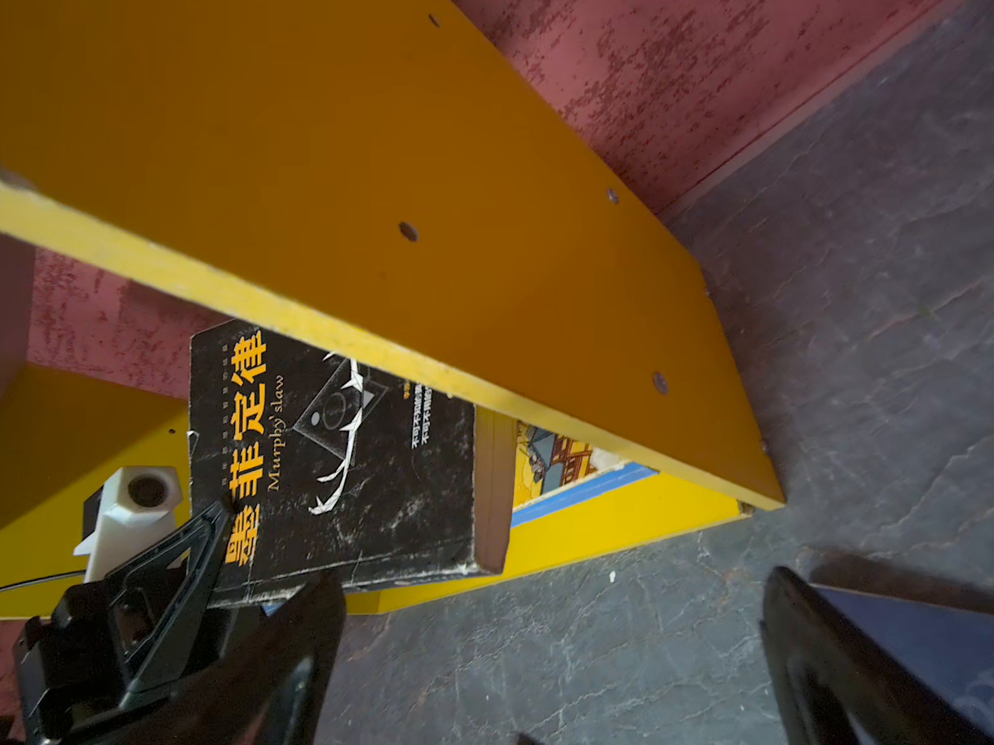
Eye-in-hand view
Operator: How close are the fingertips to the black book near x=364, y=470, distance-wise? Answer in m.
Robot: 0.109m
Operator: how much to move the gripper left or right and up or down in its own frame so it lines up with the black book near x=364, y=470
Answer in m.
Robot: left by 0.072m, then down by 0.031m
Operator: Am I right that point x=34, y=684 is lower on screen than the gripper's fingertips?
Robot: yes
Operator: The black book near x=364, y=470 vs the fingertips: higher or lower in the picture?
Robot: higher
